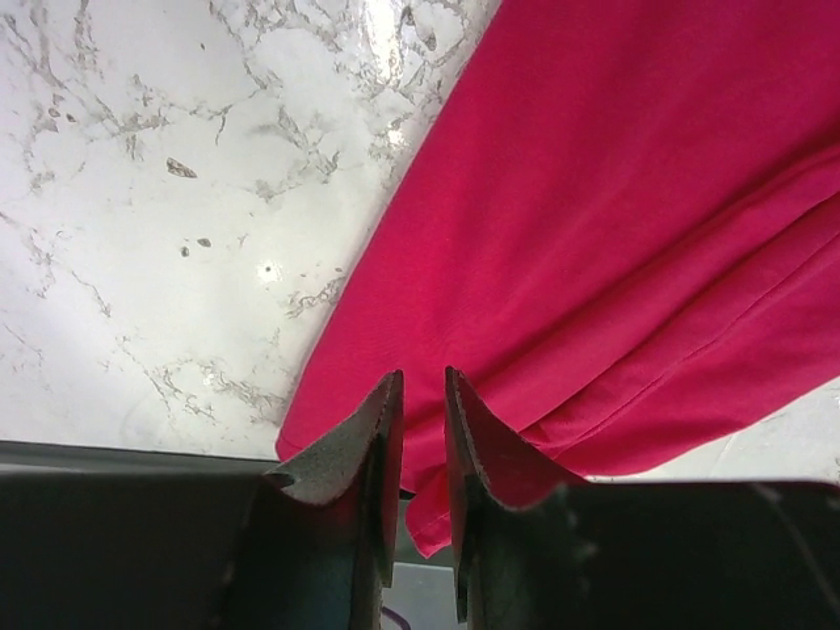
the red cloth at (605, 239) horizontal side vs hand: right
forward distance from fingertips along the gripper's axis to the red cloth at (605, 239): 55 millimetres
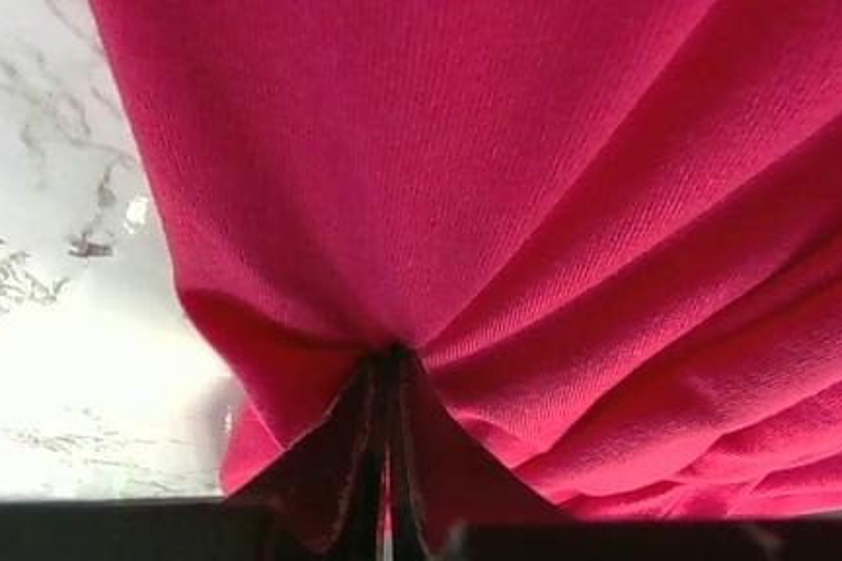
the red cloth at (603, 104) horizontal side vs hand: right
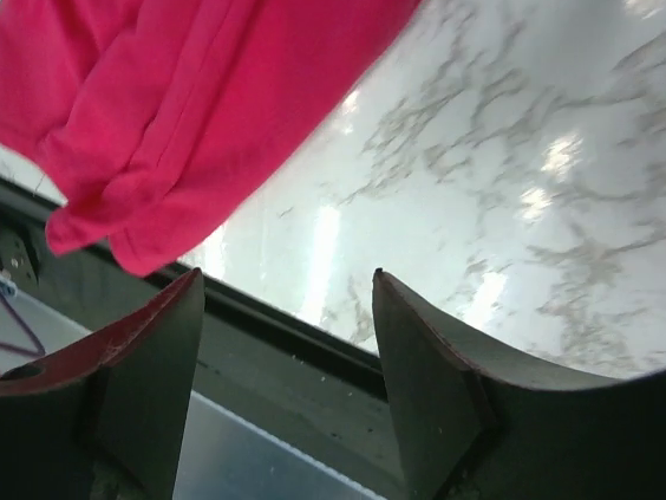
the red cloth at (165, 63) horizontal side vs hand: left
